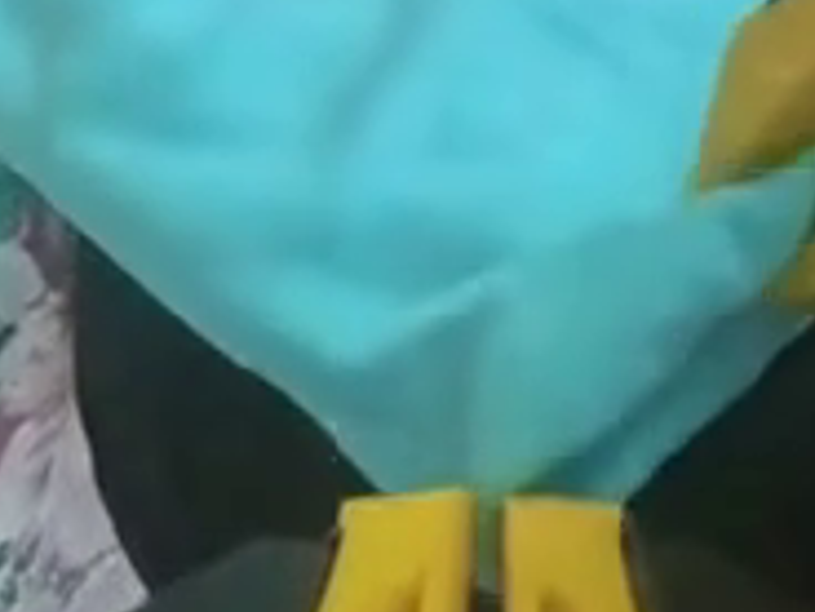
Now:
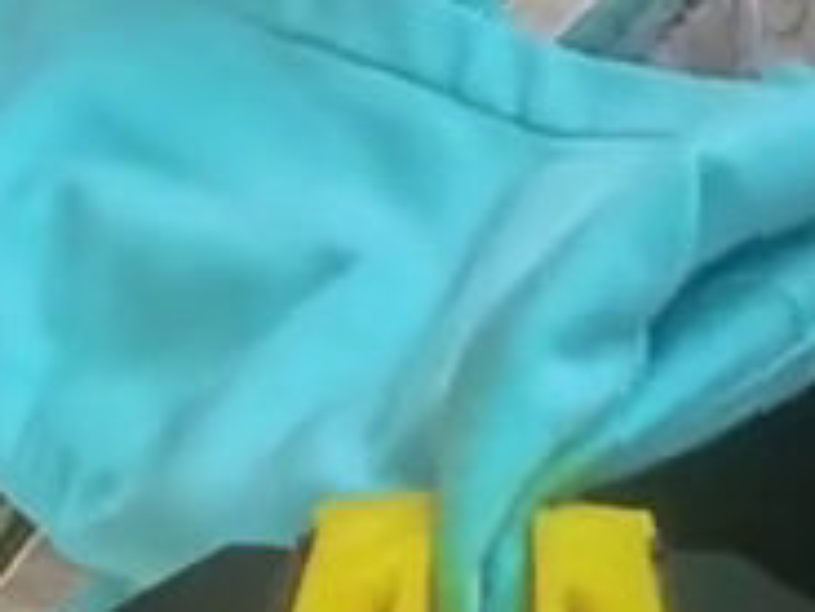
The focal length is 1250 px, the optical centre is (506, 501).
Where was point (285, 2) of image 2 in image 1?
out of view
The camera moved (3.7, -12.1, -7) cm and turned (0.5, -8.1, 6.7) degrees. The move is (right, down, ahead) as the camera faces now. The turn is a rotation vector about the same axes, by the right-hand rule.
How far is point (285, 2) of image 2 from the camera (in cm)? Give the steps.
Match in image 1: out of view, so can't triangulate
Depth ≈ 51.8 cm
